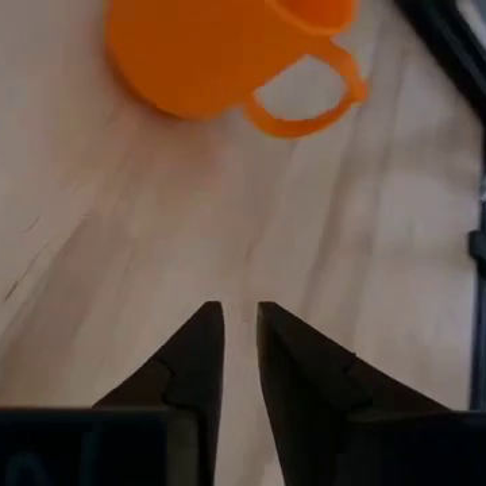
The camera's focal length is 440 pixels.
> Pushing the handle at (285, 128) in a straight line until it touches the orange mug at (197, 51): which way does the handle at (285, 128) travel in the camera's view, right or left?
left
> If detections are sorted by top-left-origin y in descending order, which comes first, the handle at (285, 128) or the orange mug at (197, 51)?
the handle
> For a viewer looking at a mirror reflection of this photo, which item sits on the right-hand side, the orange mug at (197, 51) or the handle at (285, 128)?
the orange mug
